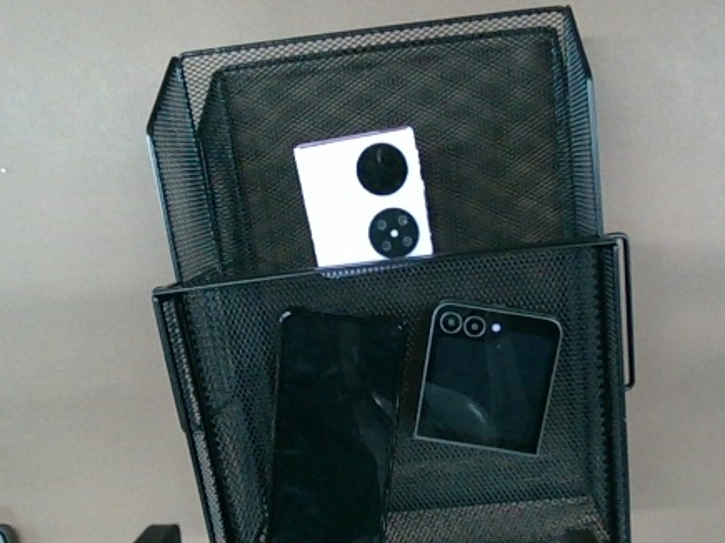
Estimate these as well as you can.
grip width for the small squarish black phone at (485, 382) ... 7cm.
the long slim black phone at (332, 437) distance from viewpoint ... 37cm.
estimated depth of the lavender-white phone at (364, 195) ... 39cm.
